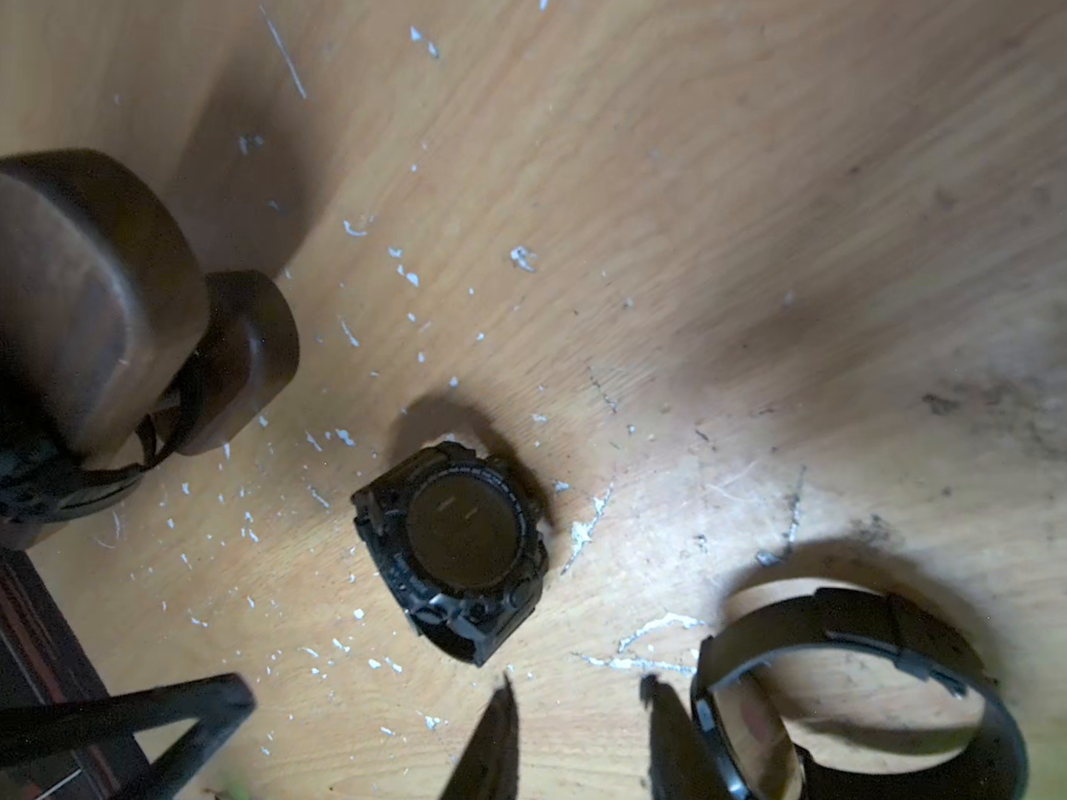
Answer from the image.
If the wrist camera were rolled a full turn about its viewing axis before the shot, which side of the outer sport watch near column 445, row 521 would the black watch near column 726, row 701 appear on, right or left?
Right.
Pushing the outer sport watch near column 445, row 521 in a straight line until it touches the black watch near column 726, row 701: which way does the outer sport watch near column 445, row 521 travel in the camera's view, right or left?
Right.
